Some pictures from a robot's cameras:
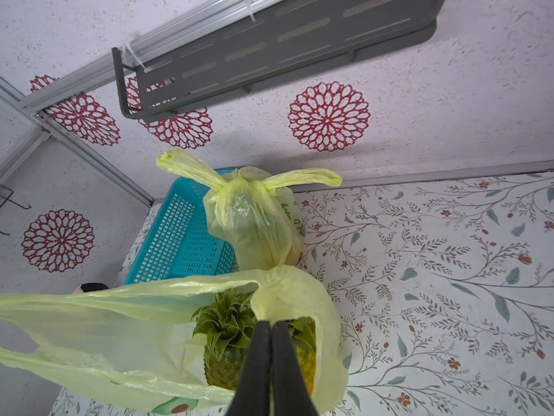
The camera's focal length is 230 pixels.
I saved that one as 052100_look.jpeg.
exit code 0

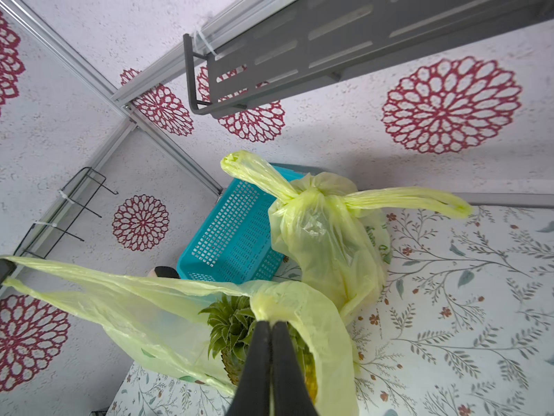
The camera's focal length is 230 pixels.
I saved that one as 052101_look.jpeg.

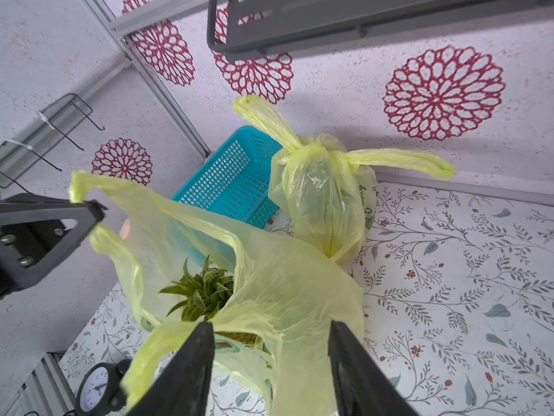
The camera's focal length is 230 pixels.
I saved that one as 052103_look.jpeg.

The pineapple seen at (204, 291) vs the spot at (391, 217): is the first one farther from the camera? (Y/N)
N
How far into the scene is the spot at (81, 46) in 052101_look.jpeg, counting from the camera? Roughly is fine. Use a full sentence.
The spot at (81, 46) in 052101_look.jpeg has a depth from the camera of 0.54 m.
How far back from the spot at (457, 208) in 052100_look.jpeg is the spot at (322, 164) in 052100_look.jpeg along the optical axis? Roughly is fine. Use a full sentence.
Subtracting the depth of the spot at (457, 208) in 052100_look.jpeg from that of the spot at (322, 164) in 052100_look.jpeg gives 0.14 m.
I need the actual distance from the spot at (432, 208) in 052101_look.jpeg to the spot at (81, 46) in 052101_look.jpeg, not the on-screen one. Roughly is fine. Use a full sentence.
The spot at (432, 208) in 052101_look.jpeg and the spot at (81, 46) in 052101_look.jpeg are 0.79 m apart.
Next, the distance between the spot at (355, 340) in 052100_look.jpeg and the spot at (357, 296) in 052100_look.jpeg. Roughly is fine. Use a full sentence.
The 3D distance between the spot at (355, 340) in 052100_look.jpeg and the spot at (357, 296) in 052100_look.jpeg comes to 0.07 m.
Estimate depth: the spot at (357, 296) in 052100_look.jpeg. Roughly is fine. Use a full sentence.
The camera's distance to the spot at (357, 296) in 052100_look.jpeg comes out to 0.46 m.
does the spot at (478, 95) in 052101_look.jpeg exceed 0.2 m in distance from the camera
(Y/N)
Y
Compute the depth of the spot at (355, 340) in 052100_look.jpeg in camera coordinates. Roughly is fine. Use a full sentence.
Looking through the camera, the spot at (355, 340) in 052100_look.jpeg is about 0.43 m away.
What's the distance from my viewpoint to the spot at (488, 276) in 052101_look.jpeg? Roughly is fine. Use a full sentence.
Along the camera's viewing axis, the spot at (488, 276) in 052101_look.jpeg is 0.37 m out.
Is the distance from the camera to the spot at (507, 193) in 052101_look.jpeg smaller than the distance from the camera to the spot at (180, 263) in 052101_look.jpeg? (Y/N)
Y
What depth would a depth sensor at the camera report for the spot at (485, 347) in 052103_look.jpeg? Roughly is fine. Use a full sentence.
Seen from the camera, the spot at (485, 347) in 052103_look.jpeg lies at a depth of 0.35 m.
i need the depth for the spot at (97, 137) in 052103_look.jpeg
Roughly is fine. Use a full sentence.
Along the camera's viewing axis, the spot at (97, 137) in 052103_look.jpeg is 0.63 m out.
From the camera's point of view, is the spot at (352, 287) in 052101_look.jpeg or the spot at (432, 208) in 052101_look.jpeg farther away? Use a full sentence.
Between the spot at (432, 208) in 052101_look.jpeg and the spot at (352, 287) in 052101_look.jpeg, the greater distance from the camera belongs to the spot at (352, 287) in 052101_look.jpeg.
